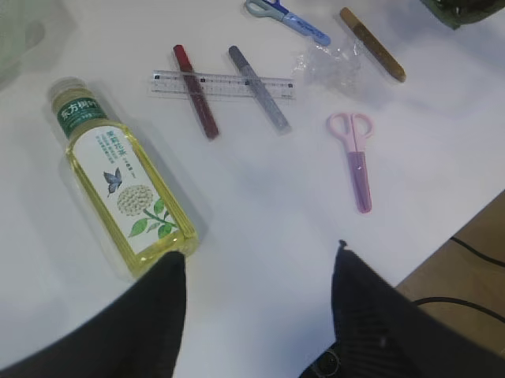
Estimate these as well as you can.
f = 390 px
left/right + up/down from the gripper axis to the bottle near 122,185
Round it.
left: 11 centimetres, then down: 5 centimetres

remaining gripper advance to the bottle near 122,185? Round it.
roughly 19 centimetres

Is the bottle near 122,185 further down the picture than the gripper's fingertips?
no

